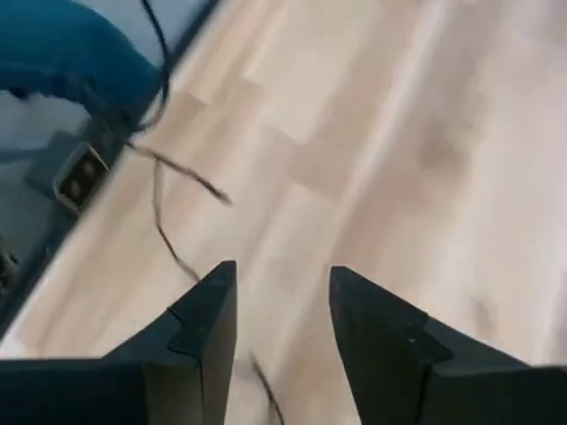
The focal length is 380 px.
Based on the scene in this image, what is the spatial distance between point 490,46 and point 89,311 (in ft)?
1.381

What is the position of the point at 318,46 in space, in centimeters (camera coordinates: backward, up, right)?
(-36.4, 15.6, 3.2)

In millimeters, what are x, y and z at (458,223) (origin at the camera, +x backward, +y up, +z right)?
(-315, -9, 137)

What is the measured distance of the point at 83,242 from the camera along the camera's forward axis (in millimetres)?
288

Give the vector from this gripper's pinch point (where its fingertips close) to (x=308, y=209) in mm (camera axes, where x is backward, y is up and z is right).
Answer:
(-201, 22, 19)

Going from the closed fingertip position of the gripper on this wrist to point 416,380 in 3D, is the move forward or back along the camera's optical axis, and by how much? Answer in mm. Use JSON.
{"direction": "back", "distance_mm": 46}

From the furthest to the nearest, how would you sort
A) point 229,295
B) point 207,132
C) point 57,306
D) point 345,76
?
point 345,76
point 207,132
point 57,306
point 229,295

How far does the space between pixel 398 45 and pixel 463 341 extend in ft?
1.177

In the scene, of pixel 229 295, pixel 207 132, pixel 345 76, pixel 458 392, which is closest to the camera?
pixel 458 392

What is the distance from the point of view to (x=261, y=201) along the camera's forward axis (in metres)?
0.311

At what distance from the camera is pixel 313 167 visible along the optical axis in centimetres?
32.3

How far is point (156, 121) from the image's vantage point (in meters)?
0.328

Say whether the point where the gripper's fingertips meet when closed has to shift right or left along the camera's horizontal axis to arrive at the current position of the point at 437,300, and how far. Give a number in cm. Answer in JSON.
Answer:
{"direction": "right", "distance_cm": 11.3}

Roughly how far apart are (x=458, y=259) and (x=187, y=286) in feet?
0.686

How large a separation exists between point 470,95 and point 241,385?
1.024 feet

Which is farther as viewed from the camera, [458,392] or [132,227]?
[132,227]

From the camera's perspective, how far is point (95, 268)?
0.283 metres

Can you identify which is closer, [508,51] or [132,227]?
[132,227]

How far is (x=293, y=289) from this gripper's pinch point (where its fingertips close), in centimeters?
18.3

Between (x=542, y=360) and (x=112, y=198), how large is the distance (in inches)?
13.51

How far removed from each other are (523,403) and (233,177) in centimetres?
28.4

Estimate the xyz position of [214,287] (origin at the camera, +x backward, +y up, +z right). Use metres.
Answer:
(-0.085, -0.017, -0.016)

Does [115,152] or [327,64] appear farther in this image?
[327,64]

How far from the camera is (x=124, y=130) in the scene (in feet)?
1.052

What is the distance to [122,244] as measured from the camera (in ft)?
0.952

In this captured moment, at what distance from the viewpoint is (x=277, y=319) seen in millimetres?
281

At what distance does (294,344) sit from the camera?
27.6 centimetres
